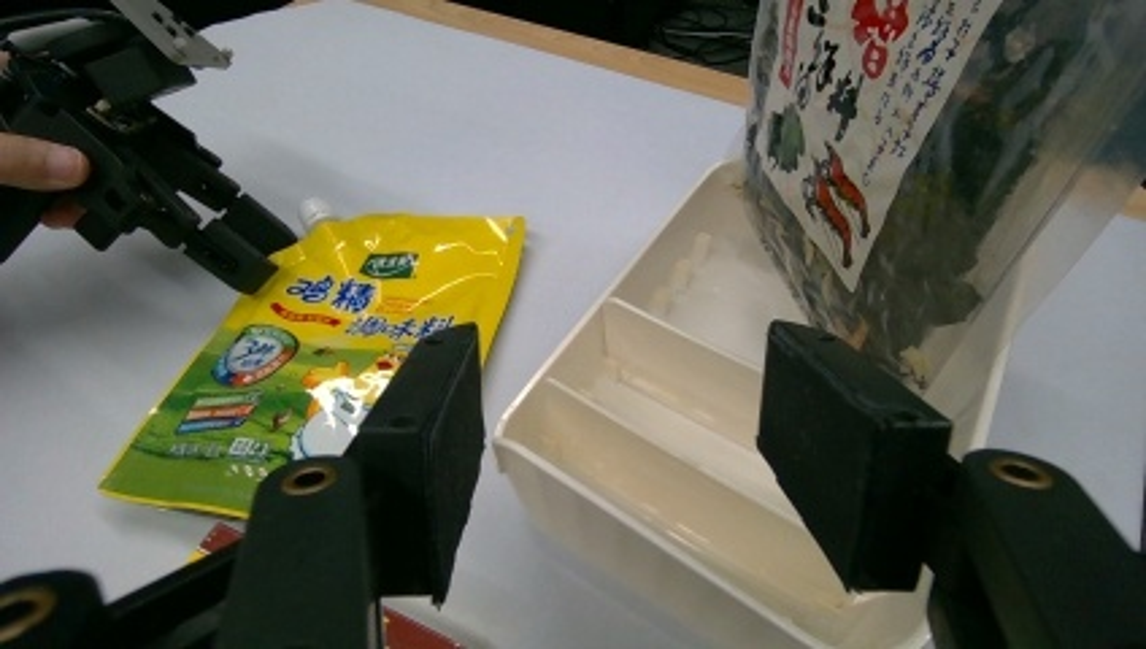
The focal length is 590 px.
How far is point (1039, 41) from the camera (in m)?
0.128
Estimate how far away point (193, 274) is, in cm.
35.9
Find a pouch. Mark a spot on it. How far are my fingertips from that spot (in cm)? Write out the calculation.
Where the fingertips would meet: pixel (618, 359), depth ≈ 11.2 cm
Pouch: pixel (336, 355), depth ≈ 29.4 cm
Ahead = object depth − fingertip depth = 29.4 − 11.2 = 18.2 cm
Right of the fingertips ≈ -12.7 cm
Down from the fingertips ≈ 0.9 cm
Distance = √(ahead² + right² + down²) = √(18.2² + (-12.7)² + 0.9²) = 22.2 cm
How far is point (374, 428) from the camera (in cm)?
7.0
